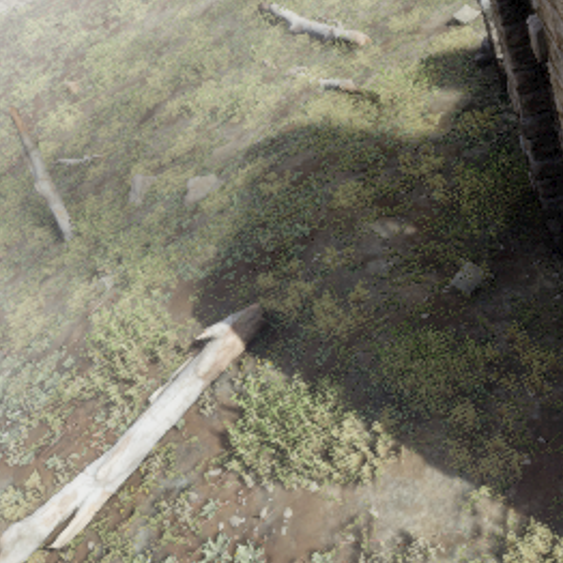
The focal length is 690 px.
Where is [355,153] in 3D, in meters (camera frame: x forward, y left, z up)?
(13.91, -1.51, 2.69)

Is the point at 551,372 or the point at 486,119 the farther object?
the point at 486,119

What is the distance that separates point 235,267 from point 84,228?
592 centimetres

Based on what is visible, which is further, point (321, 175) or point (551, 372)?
point (321, 175)

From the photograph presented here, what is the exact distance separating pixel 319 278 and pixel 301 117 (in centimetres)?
595

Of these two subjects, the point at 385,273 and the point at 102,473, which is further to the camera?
the point at 385,273

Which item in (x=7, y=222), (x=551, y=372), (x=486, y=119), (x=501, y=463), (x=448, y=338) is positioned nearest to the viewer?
(x=501, y=463)

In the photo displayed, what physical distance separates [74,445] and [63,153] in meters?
14.0

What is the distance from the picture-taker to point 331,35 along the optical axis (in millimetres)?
18922

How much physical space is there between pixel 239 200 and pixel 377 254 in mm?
3573

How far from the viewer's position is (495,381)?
927 cm

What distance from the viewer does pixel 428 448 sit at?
29.9 feet

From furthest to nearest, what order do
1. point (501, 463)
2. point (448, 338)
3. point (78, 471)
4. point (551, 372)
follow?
point (78, 471), point (448, 338), point (551, 372), point (501, 463)

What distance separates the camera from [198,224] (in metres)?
14.3

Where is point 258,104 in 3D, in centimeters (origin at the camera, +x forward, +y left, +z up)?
(1810, 62, 488)

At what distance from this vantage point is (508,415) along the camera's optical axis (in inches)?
349

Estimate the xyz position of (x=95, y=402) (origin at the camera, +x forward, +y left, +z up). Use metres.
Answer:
(11.56, 3.02, -1.85)

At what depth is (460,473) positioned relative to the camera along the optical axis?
8.74 meters

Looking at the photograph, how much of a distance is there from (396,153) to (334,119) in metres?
2.31

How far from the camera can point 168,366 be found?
37.7ft

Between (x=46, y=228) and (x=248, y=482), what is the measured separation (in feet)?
39.0

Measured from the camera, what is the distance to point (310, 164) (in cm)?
1413

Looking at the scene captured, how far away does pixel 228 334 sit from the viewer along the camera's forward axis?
1108 centimetres
